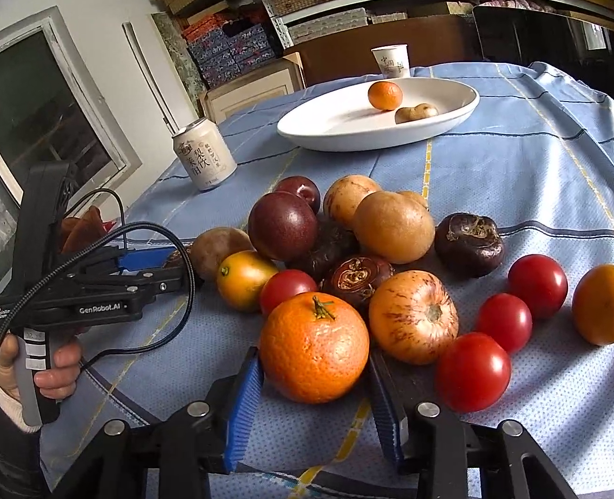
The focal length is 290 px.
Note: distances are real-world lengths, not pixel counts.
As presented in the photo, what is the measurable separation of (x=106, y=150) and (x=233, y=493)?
1.624m

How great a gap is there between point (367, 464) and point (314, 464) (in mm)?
25

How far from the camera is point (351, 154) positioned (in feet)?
0.975

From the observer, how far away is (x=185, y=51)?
1.402 meters

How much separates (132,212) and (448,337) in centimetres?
51.8

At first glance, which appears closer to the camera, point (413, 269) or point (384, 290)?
point (384, 290)

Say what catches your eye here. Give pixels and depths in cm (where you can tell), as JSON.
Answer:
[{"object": "yellow-orange fruit", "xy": [605, 304]}, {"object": "large orange", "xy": [314, 348], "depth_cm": 9.9}, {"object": "brown fruit", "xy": [416, 113], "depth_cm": 24.4}, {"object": "white plate", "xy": [327, 129]}]

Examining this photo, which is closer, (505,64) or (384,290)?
(384,290)

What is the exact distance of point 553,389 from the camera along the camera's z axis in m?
0.077

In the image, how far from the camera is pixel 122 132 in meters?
1.183

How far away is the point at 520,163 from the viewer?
0.201 m

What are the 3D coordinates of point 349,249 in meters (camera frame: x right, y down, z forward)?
(0.024, 0.000, 0.167)

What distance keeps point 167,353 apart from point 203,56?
6.177 ft

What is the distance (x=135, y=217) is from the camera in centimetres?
43.2

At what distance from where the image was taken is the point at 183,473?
46mm

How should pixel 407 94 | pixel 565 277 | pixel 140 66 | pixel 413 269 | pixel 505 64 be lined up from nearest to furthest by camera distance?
pixel 565 277 < pixel 413 269 < pixel 407 94 < pixel 505 64 < pixel 140 66

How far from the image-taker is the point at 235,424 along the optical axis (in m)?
0.070

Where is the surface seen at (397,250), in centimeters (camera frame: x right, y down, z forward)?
(4.7, 0.0, 14.7)
